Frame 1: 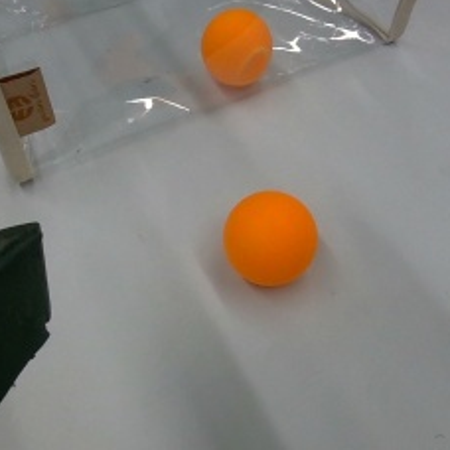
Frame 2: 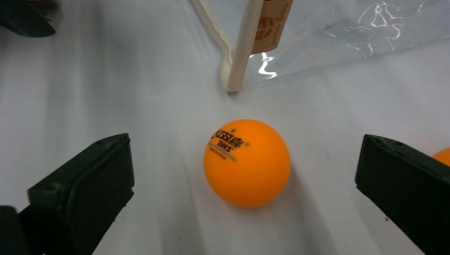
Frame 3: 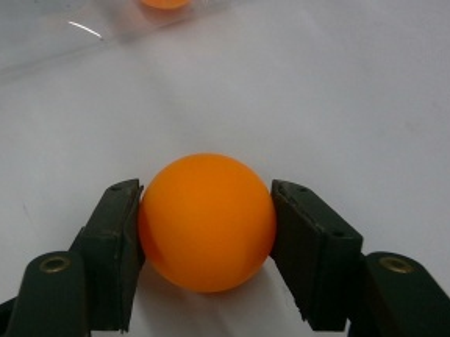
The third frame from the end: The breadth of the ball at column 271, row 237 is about 39 millimetres.
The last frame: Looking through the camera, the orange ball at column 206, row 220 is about 72 millimetres away.
